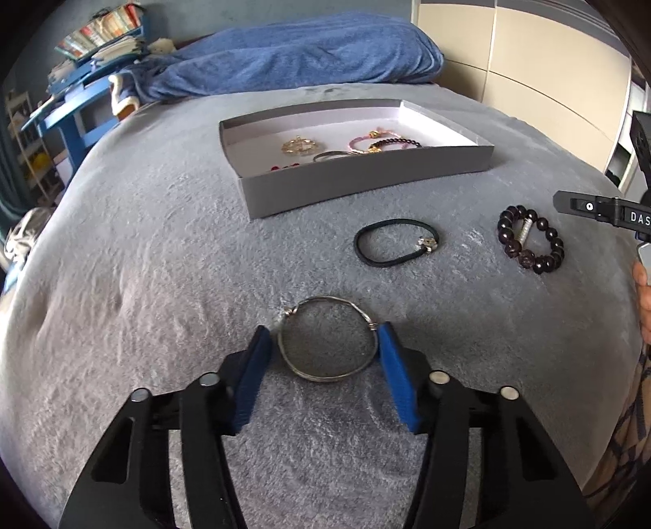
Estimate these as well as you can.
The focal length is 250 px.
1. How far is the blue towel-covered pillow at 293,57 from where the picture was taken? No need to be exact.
approximately 68 centimeters
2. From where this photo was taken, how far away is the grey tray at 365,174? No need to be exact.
approximately 19 centimeters
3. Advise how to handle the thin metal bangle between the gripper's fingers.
Grip it gently by its sides so that the thin metal doesn't bend.
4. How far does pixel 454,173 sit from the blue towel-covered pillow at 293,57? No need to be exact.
approximately 86 centimeters
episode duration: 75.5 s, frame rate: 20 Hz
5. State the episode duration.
The episode duration is 75.5 s.
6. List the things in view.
There are several bracelets, a shallow grey box, a grey-covered bed, a blue cloth-covered bundle, books on a blue piece of furniture, a cream-coloured cabinet and black gripper jaws with blue tips.
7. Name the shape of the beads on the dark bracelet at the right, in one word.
Round
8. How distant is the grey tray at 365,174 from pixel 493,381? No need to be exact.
approximately 17 centimeters
